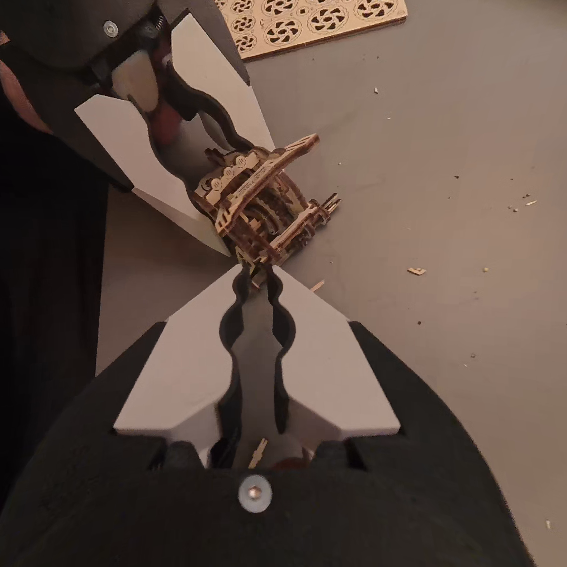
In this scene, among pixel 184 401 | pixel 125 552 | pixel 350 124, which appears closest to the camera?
pixel 125 552

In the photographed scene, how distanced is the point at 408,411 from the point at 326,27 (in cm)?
29.0

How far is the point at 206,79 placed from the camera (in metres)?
0.148

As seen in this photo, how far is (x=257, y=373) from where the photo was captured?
0.549 ft

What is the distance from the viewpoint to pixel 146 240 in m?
0.205

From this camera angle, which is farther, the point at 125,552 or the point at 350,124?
the point at 350,124

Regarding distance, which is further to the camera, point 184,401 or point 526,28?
point 526,28

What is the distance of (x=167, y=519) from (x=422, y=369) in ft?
0.485

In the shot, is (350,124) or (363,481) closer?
(363,481)

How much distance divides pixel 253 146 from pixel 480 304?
0.495 ft

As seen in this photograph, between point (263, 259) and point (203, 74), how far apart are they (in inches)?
3.87

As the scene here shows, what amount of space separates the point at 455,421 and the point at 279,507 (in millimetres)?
45

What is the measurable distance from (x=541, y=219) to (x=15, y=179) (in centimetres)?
37.8

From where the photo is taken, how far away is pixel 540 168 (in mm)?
188

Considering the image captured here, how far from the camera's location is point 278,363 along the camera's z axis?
3.11 inches

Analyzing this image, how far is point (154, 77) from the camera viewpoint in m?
0.158

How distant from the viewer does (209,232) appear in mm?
162

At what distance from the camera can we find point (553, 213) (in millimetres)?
178

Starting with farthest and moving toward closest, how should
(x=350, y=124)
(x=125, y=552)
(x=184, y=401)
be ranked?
(x=350, y=124)
(x=184, y=401)
(x=125, y=552)

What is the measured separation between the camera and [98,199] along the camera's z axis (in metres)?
0.225

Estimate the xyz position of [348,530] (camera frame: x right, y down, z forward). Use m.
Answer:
(0.010, 0.039, 0.045)

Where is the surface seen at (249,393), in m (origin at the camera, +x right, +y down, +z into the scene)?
(-0.021, 0.065, 0.164)

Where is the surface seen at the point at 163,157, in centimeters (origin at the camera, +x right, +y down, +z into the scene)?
(-9.9, -10.1, 22.9)
